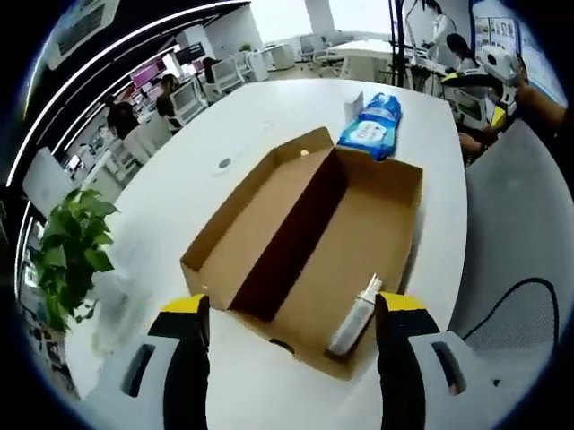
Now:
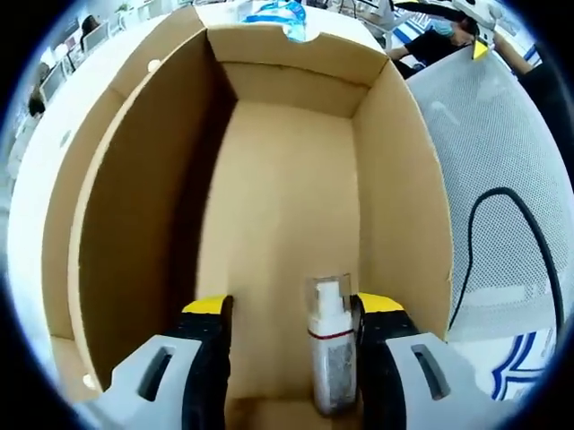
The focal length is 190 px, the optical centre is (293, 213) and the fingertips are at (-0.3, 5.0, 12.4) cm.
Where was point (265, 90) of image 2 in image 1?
[364, 180]
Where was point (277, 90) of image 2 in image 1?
[370, 182]
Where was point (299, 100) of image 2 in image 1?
[381, 190]
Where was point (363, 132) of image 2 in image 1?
[410, 216]
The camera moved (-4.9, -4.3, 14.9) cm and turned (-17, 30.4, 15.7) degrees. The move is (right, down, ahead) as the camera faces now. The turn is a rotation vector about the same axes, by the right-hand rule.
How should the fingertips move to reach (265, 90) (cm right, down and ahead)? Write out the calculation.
In image 1: (364, 180)
Lens distortion: too large to triangulate
Depth by eye ≈ 15.3 cm
Right of the camera ≈ -2.7 cm
Down from the camera ≈ -11.9 cm
Offset = (right, down, depth) − fingertips = (-2.7, -11.9, 15.3) − (-0.3, 5.0, 12.4) = (-2.4, -16.9, 2.9) cm
Between the fingers? no
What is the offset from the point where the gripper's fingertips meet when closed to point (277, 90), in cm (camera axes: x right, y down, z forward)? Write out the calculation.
In image 1: (370, 182)
Lens distortion: too large to triangulate
Depth by eye ≈ 15.4 cm
Right of the camera ≈ -1.5 cm
Down from the camera ≈ -11.7 cm
Offset = (right, down, depth) − fingertips = (-1.5, -11.7, 15.4) − (-0.3, 5.0, 12.4) = (-1.2, -16.7, 3.0) cm
Between the fingers? no
